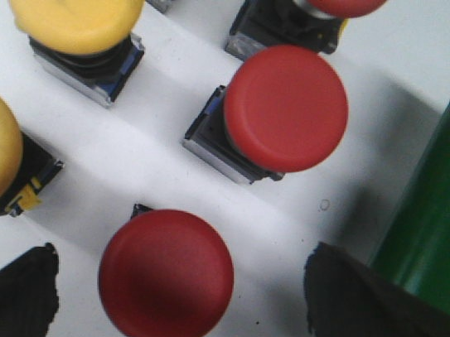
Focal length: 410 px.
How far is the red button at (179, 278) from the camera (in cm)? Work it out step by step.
Real span ≈ 3.8 cm
Edges: (99, 278), (233, 278)
Span in the image = 233 − 99 = 134 px
Depth = focal length × real span ÷ span in the image = 410 × 3.8 ÷ 134 = 11.6 cm
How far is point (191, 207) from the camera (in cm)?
19.1
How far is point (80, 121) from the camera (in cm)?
18.5
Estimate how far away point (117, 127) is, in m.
0.187
